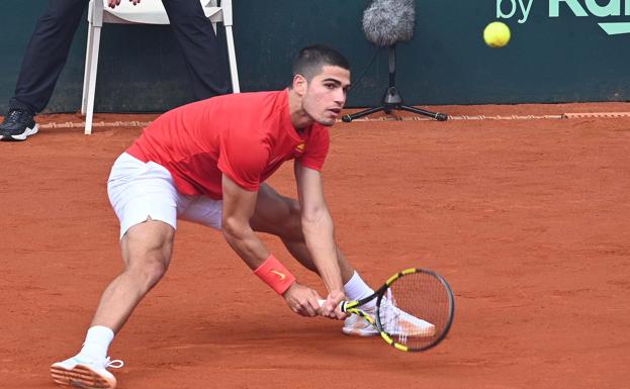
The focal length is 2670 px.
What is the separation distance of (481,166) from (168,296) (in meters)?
6.03

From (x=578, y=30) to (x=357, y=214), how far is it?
7144mm

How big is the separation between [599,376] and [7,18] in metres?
11.9

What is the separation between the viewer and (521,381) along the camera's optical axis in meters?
8.54

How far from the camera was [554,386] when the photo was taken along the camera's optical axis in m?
8.43

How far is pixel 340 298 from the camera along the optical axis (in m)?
8.86

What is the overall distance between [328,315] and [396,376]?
13.3 inches

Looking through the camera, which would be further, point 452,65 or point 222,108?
point 452,65

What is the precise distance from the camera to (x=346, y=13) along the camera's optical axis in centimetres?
2045

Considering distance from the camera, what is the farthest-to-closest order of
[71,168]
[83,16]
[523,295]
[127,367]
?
[83,16] > [71,168] > [523,295] > [127,367]

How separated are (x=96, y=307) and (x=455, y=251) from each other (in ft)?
7.75

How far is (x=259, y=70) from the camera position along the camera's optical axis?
20.5 metres

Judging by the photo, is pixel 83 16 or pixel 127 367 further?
pixel 83 16

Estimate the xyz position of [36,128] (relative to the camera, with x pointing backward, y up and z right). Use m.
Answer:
(-18.91, 0.47, -1.97)

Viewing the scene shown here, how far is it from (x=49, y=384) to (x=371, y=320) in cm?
128

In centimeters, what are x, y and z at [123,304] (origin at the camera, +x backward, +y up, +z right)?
(-859, -35, -62)

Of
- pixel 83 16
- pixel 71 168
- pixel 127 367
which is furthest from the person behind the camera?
pixel 83 16

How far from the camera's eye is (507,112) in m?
20.8

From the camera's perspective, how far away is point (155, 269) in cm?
885

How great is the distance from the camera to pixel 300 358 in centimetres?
916

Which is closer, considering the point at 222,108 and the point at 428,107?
the point at 222,108

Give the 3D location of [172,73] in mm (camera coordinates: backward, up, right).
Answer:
(-20406, 929, -1091)

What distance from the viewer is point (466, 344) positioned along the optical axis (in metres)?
9.48
